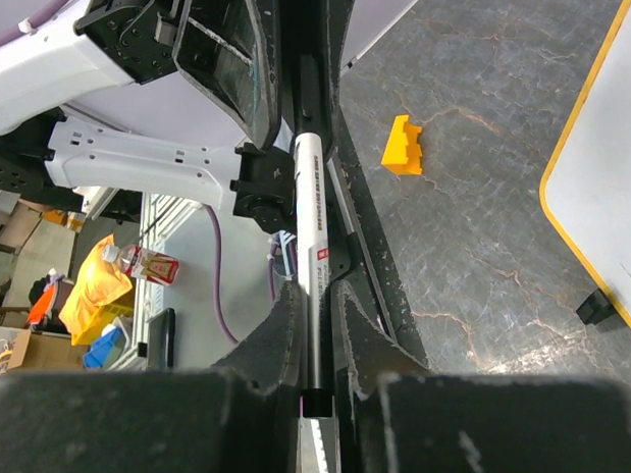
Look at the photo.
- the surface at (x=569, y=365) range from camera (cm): 33.6
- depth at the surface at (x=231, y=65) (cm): 19.6
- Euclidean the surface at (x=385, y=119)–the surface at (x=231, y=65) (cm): 42.2
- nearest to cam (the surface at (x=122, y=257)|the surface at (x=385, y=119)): surface at (x=385, y=119)
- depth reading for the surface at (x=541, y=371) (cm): 34.9
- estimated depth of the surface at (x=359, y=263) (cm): 53.1
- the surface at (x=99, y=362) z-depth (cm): 256.3
